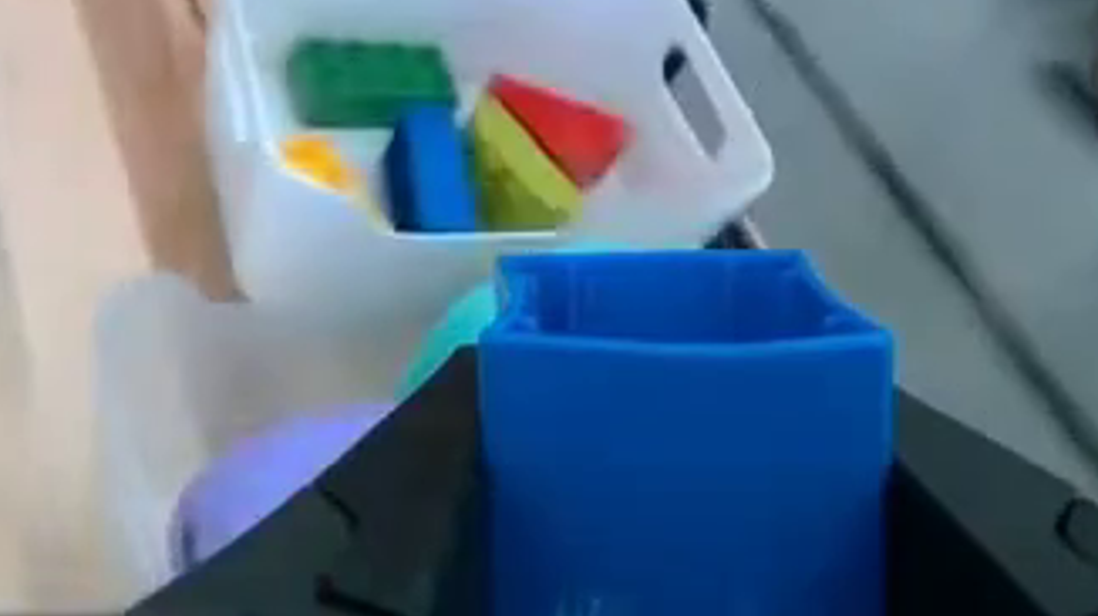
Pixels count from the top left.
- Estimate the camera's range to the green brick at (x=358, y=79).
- 44.7 centimeters
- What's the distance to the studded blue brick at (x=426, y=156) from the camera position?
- 42.0 centimeters
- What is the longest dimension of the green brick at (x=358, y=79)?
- 6.8 centimeters
